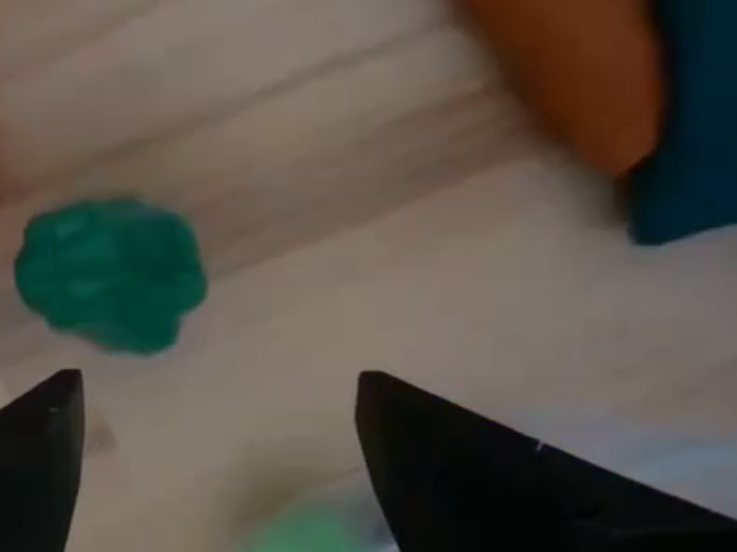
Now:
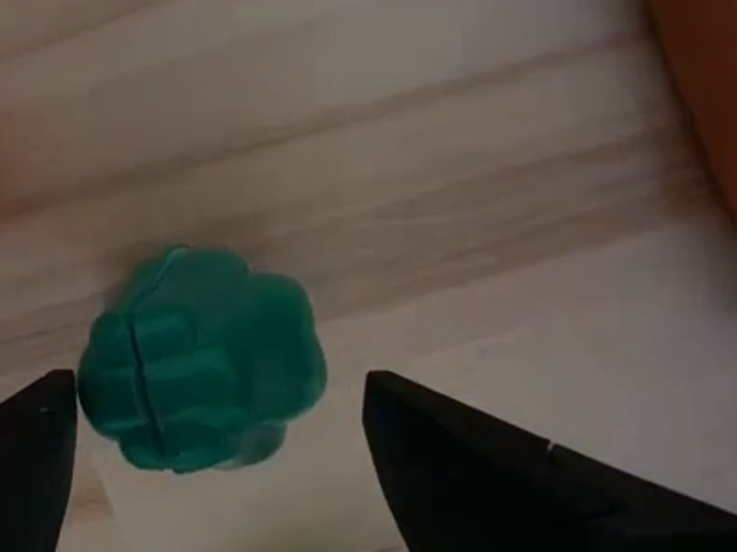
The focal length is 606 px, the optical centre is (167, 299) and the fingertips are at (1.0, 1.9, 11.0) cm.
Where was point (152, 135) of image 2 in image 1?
[106, 127]
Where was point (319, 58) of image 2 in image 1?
[217, 61]
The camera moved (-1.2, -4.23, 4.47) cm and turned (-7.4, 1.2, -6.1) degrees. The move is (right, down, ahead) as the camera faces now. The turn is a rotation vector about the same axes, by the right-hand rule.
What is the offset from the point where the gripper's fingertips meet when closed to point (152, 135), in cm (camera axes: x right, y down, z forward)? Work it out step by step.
Same point in image 1: (106, 127)
Lens distortion: small
Corrected for the turn = (106, 127) rotated by (7.4, -1.2, 6.1) degrees = (114, 32)
Parallax in y = 32 - 135 = -103 px
Pixels from centre = 32 - 299 = -267 px
Depth = (focal length * move down - pixels from centre * move ahead) / parallax = (606 * (-4.23) - (-267) * 4.47) / (-103) = (-2563.38 - (-1193.49)) / (-103) = -1369.89 / (-103) = 13.3 cm
Right of the camera = (x - centre x) * depth / focal length = (152 - 167) * 13.3 / 606 = -0.3 cm
Down from the camera = (y - centre y) * depth / focal length = (135 - 299) * 13.3 / 606 = -3.6 cm
From the fingertips = (right, down, depth) - fingertips = (-0.3, -3.6, 13.3) - (1.0, 1.9, 11.0) = (-1.3, -5.5, 2.3) cm
Between the fingers? no
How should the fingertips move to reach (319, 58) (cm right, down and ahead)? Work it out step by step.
Same point in image 1: (217, 61)
Lens distortion: small
Corrected for the turn = (217, 61) rotated by (7.4, -1.2, 6.1) degrees = (238, -27)
Parallax in y = -27 - 58 = -85 px
Pixels from centre = -27 - 299 = -326 px
Depth = (focal length * move down - pixels from centre * move ahead) / parallax = (606 * (-4.23) - (-326) * 4.47) / (-85) = (-2563.38 - (-1457.22)) / (-85) = -1106.16 / (-85) = 13.0 cm
Right of the camera = (x - centre x) * depth / focal length = (319 - 167) * 13.0 / 606 = 3.3 cm
Down from the camera = (y - centre y) * depth / focal length = (58 - 299) * 13.0 / 606 = -5.2 cm
From the fingertips = (right, down, depth) - fingertips = (3.3, -5.2, 13.0) - (1.0, 1.9, 11.0) = (2.3, -7.1, 2.0) cm
Between the fingers? no
